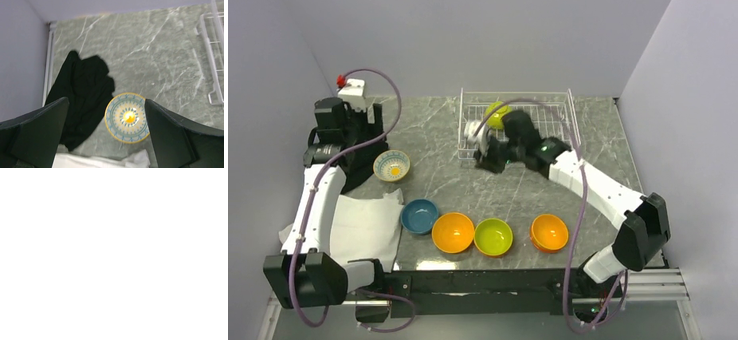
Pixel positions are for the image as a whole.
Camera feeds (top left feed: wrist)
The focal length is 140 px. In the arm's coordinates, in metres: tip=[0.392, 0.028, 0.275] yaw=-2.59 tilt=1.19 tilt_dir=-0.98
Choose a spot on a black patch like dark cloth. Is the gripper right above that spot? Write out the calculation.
Black patch like dark cloth: at (84, 94)
Spot straight below the gripper: (117, 117)
Error right in the image ≈ -0.098 m
Error up in the image ≈ 0.065 m
Image right, in the arm's axes = (cos(yaw), sin(yaw)) = (cos(-2.59), sin(-2.59)) = (-0.852, -0.524)
Image up, in the arm's axes = (-sin(yaw), cos(yaw)) = (0.524, -0.852)
Move = error right × image right + error up × image up = -0.098 × (-0.852, -0.524) + 0.065 × (0.524, -0.852) = (0.118, -0.004) m
Goal = tip + move = (0.392, 0.028) + (0.118, -0.004) = (0.510, 0.024) m
Length of the move = √(0.118² + (-0.004)²) = 0.118 m
Lined up (within 0.02 m)? 0.118 ≥ 0.02, so no
